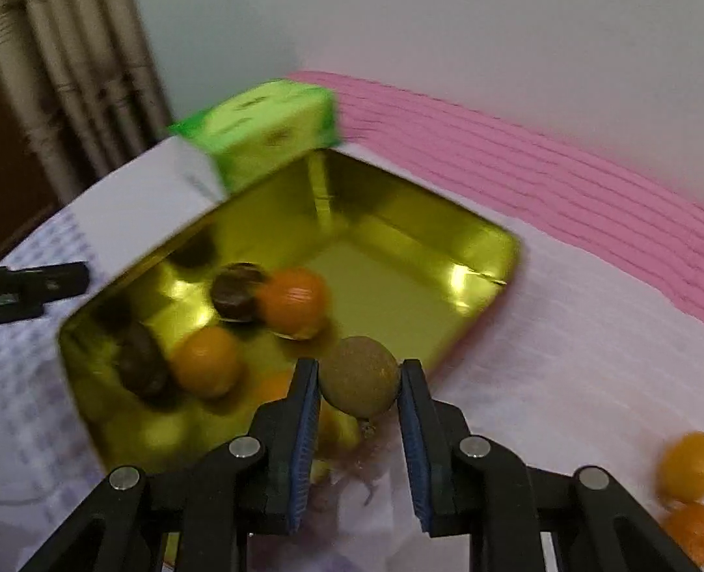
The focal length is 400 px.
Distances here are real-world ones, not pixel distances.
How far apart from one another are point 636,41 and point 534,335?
0.285 m

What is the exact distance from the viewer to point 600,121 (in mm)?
324

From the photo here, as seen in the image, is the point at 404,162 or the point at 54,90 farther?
the point at 54,90

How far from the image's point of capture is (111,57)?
0.887 meters

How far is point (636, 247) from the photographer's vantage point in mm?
268

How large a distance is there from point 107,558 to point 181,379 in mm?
176

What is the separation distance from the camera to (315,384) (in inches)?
4.42

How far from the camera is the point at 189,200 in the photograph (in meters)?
0.390

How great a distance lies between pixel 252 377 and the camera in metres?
0.244

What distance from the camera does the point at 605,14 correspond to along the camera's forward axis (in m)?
0.249

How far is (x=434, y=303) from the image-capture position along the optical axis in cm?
26.6

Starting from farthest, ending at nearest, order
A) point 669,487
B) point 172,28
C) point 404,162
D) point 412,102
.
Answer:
1. point 172,28
2. point 412,102
3. point 404,162
4. point 669,487

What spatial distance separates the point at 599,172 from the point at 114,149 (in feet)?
4.099

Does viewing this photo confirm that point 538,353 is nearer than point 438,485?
No

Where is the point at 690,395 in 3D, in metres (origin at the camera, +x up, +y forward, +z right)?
(-0.074, 0.185, 0.217)

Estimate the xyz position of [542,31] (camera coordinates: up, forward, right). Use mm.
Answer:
(250, 309, 188)

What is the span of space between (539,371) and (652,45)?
305 mm

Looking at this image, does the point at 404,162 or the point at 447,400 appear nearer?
the point at 447,400

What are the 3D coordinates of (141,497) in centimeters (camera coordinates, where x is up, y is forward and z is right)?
(-4.2, 6.4, -4.2)

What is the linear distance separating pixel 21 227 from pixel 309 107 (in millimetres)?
1303

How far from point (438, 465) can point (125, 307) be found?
10.17 inches

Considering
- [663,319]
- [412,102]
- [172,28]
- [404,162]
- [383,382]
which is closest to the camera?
[383,382]

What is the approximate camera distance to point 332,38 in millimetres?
515
